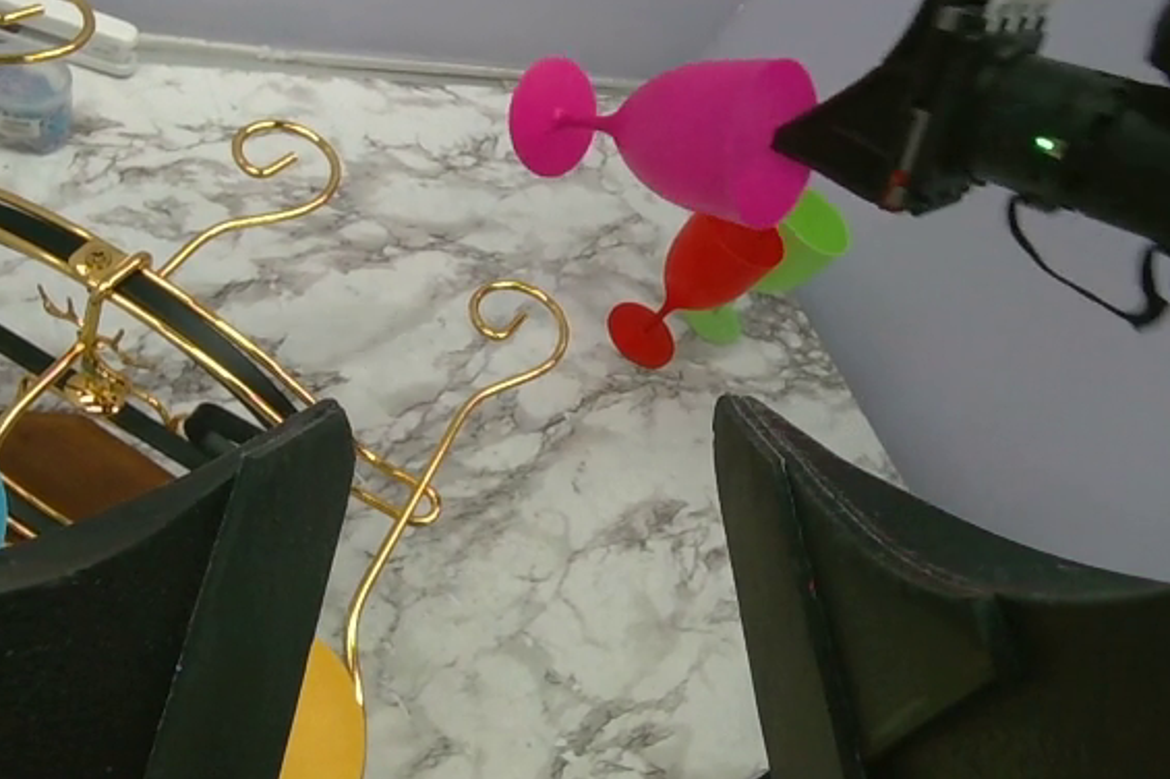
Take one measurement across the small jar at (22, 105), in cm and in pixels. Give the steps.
True span ≈ 6.0 cm
Edge pixels: (22, 65), (22, 150)
Span in the image = 150 - 65 = 85 px
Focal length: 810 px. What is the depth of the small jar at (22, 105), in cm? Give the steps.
Distance = focal length × true span / span in the image = 810 × 6.0 / 85 = 57.2 cm
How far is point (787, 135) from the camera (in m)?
0.406
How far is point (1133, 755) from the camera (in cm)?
4.6
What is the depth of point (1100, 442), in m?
0.743
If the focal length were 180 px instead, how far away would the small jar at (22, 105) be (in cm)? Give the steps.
Distance = focal length × true span / span in the image = 180 × 6.0 / 85 = 12.7 cm
